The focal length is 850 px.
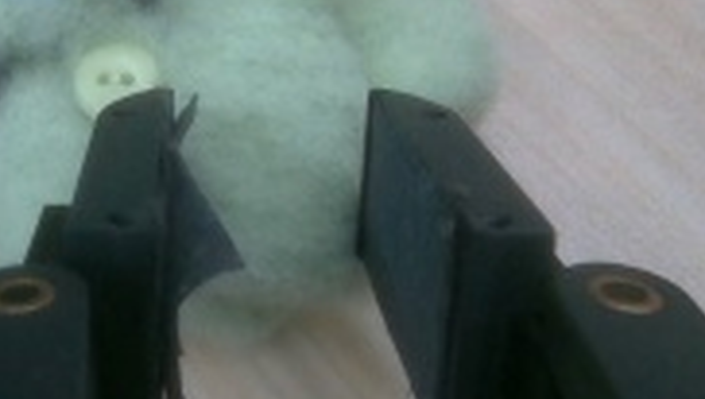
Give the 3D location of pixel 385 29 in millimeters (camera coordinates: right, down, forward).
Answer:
(4, -23, 112)

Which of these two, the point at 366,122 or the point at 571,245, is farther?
the point at 571,245

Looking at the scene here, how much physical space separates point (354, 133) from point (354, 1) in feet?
0.081

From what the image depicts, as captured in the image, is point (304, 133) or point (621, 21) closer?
point (304, 133)

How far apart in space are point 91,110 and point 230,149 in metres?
0.018

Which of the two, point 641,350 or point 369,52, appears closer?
point 641,350

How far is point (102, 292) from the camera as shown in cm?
6.8

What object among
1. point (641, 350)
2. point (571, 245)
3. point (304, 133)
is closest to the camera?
point (641, 350)

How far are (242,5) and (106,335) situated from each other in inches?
1.84

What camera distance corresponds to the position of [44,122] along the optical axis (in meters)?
0.094

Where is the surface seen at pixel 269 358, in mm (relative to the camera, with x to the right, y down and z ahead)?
(-14, 24, 134)

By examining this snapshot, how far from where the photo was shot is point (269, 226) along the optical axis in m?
0.093

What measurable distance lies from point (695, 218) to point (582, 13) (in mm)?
38

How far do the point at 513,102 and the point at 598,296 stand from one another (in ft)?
0.249

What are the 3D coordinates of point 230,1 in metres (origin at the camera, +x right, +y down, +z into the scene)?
(-0.015, -0.024, 0.100)

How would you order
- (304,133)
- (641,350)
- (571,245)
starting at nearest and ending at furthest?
(641,350) < (304,133) < (571,245)

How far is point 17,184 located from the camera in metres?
0.094

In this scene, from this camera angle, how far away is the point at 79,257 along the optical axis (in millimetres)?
68

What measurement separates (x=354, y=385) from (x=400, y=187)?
0.055 meters

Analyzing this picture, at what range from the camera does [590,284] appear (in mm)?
75

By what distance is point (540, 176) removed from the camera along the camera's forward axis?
142 mm

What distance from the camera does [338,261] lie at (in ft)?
0.324

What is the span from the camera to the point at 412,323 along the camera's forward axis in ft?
0.277
